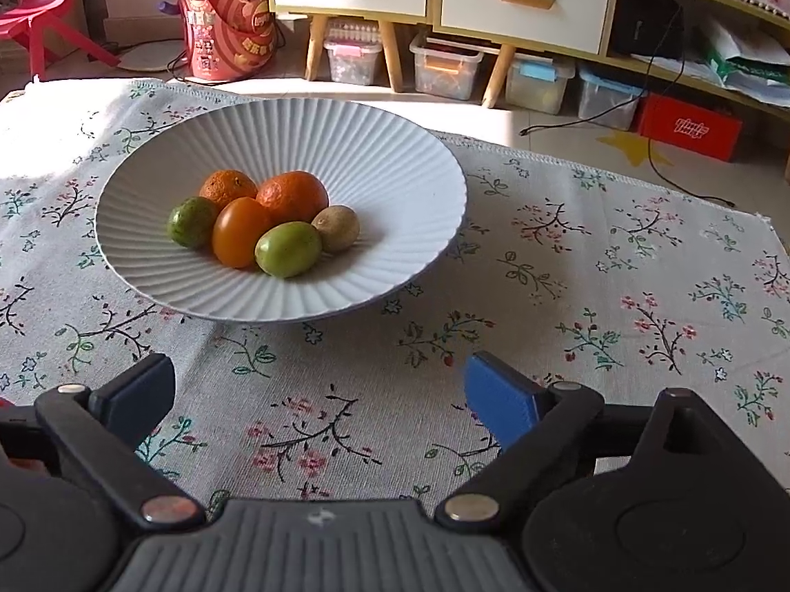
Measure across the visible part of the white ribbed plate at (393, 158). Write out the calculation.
Actual span ~ 20.2 cm
Opposite edges: (95, 224), (467, 195)
Span in pixels = sqrt((467 - 95)**2 + (224 - 195)**2) = 373 px
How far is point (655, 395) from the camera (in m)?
0.214
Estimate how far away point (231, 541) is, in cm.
5.1
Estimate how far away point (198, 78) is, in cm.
130.6
